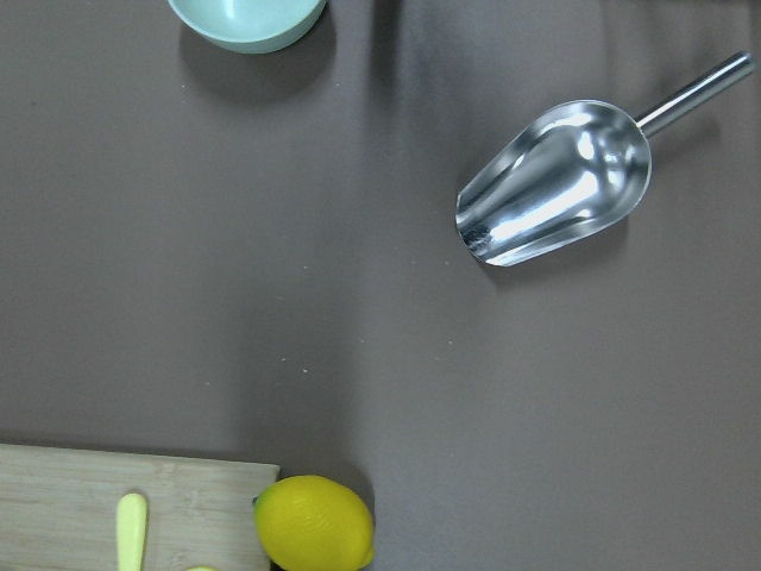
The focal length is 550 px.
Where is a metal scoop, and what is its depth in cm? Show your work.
Location: (572, 175)
Edges: (583, 100), (635, 205)
Size in the image = sqrt((635 - 583)**2 + (205 - 100)**2) = 117 px
Actual size ~ 8.8 cm
Depth = focal length * actual size / size in the image = 550 * 8.8 / 117 = 41.4 cm
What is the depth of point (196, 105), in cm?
46.3
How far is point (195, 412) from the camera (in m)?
0.44
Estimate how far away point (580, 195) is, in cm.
41.2
